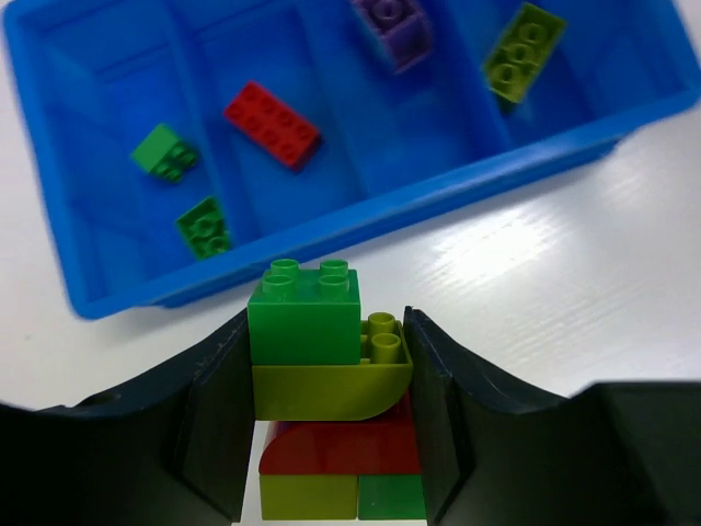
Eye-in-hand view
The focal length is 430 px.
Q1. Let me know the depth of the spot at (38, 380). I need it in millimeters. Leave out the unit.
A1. 320

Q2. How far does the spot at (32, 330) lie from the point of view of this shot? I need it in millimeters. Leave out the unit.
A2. 324

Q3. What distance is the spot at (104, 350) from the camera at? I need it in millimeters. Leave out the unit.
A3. 316

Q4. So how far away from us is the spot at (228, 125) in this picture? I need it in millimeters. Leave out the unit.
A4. 316

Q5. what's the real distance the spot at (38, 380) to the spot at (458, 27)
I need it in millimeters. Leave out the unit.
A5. 380

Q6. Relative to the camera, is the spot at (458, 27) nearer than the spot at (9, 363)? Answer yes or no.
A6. Yes.

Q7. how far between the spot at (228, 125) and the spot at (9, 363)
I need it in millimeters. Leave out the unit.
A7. 246

